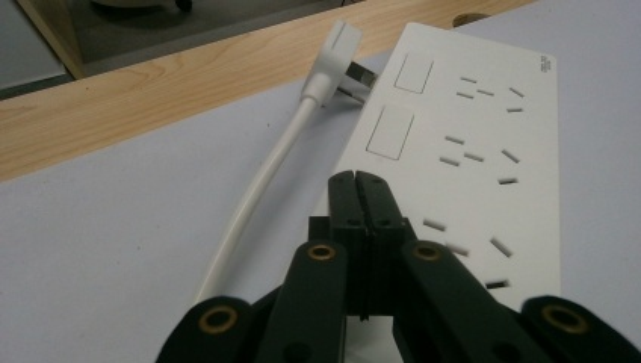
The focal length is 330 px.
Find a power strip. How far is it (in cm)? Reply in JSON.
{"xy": [455, 136], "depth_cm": 14.1}
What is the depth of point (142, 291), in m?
0.13
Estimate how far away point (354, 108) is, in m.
0.19
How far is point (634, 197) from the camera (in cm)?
15.6
